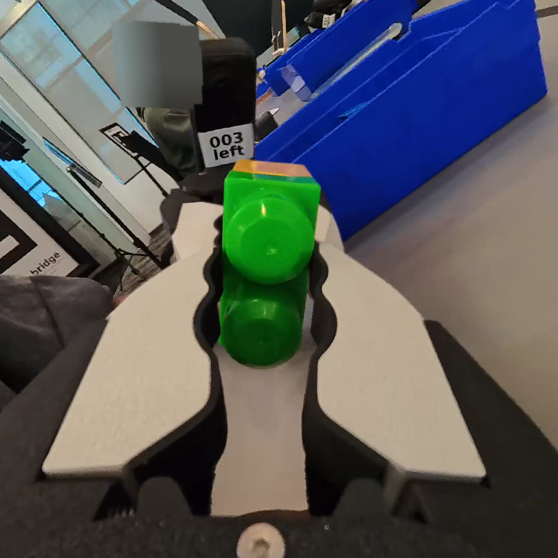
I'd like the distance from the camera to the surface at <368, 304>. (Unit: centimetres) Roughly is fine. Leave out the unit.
10

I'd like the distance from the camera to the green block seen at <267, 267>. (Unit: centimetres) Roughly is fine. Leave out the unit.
12

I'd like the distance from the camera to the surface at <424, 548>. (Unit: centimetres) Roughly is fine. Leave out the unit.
5

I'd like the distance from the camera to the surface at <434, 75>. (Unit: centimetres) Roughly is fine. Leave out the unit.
34

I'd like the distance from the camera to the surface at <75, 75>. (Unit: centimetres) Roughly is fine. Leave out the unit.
442

